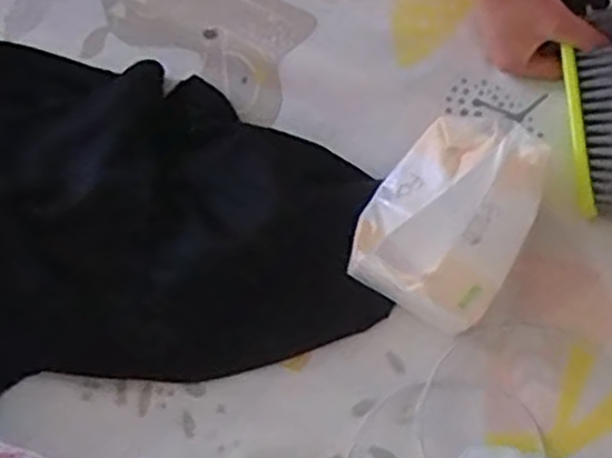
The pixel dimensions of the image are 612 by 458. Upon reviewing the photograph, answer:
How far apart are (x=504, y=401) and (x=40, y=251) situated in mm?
332

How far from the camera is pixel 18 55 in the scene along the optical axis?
2.133 feet

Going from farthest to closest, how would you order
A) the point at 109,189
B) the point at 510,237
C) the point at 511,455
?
the point at 109,189 → the point at 510,237 → the point at 511,455

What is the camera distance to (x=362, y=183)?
56.5cm

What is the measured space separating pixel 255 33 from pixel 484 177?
9.70 inches

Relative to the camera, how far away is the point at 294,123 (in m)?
0.612

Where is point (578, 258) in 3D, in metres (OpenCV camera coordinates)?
(0.199, 0.022, 0.542)

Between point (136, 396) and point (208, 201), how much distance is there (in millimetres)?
142

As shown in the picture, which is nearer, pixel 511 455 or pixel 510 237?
pixel 511 455

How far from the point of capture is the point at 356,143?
605 millimetres

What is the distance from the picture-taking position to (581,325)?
527mm

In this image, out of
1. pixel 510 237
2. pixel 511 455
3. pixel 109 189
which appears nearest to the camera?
pixel 511 455

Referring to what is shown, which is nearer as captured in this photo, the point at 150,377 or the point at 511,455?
the point at 511,455

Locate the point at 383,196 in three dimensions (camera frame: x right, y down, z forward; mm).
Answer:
(56, -24, 551)

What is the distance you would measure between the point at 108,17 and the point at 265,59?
4.91 inches

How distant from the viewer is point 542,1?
21.53 inches

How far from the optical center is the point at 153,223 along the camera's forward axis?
0.564 m

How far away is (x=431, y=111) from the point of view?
0.608 metres

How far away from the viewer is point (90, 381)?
22.15 inches

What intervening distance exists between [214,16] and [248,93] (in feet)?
0.253

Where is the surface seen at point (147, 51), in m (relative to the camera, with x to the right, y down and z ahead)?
(-0.119, -0.138, 0.633)

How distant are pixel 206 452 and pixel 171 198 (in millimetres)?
177
